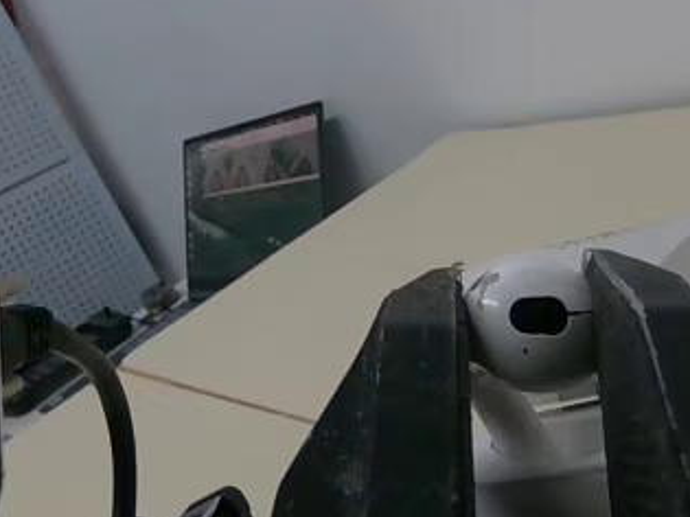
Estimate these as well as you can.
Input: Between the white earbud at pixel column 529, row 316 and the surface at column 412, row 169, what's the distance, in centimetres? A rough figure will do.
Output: Best guess: 72 centimetres.
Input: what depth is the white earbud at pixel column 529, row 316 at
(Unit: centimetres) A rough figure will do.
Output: That's 9 centimetres.
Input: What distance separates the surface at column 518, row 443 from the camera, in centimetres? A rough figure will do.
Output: That's 10 centimetres.
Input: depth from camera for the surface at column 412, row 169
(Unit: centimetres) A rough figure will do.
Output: Approximately 80 centimetres.
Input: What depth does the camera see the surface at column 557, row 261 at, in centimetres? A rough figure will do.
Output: The surface at column 557, row 261 sits about 10 centimetres away.
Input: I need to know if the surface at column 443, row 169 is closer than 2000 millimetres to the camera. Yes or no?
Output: yes
